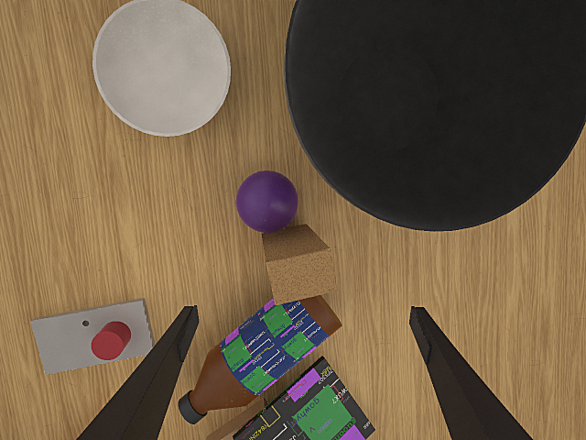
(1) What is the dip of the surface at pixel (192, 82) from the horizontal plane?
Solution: 0°
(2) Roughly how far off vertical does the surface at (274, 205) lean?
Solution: 80°
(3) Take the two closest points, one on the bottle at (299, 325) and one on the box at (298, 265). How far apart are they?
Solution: 12 mm
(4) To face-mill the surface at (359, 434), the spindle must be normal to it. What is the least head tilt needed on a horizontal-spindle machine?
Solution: 75°
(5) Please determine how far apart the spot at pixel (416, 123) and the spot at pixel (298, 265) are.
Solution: 223 mm
